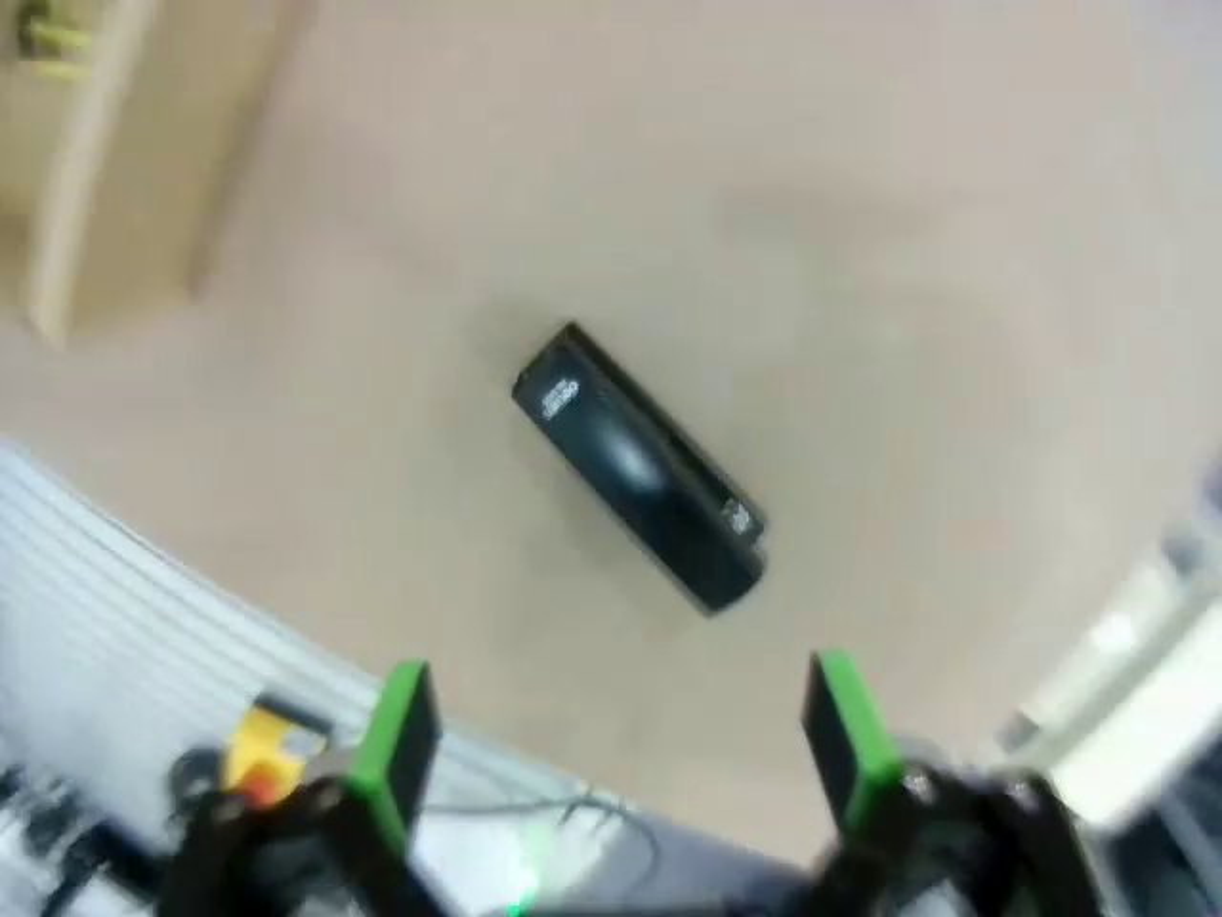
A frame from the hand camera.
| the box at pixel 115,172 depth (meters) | 0.177 |
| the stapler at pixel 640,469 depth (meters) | 0.242 |
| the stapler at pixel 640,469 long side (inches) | 4.5 |
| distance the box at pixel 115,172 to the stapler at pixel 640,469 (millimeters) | 215 |
